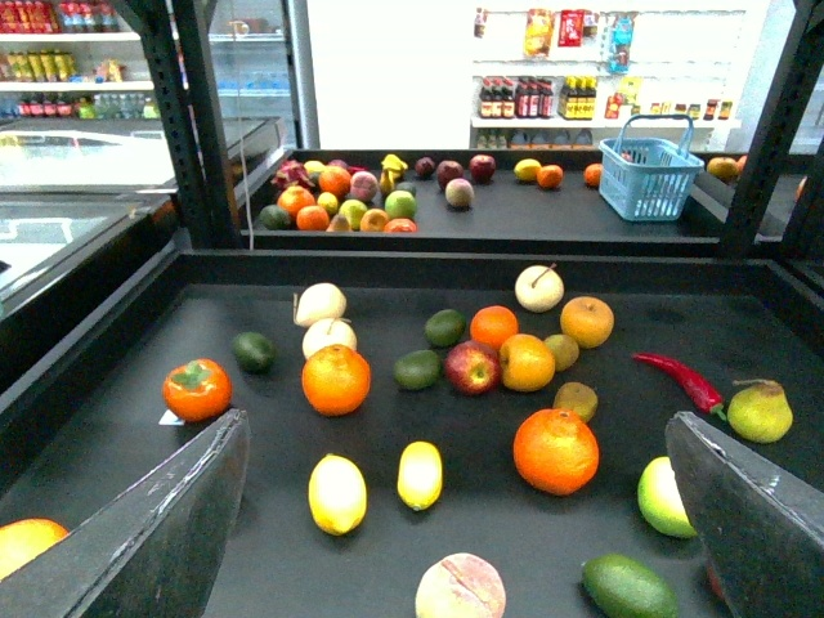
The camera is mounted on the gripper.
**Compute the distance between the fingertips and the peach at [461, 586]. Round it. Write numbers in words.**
forty-two centimetres

